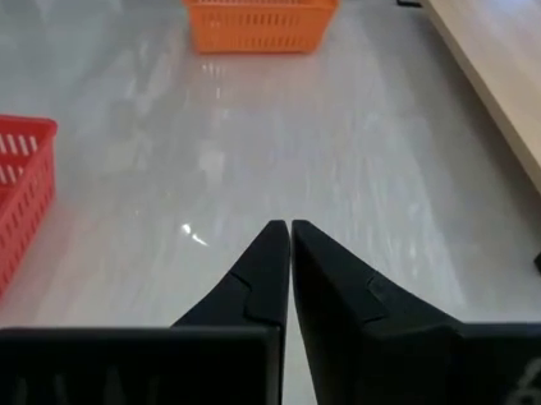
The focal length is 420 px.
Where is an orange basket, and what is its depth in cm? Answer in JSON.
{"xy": [253, 8], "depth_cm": 39.5}
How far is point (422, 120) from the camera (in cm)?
36.9
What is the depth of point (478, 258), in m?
0.269
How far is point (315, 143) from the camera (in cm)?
33.8
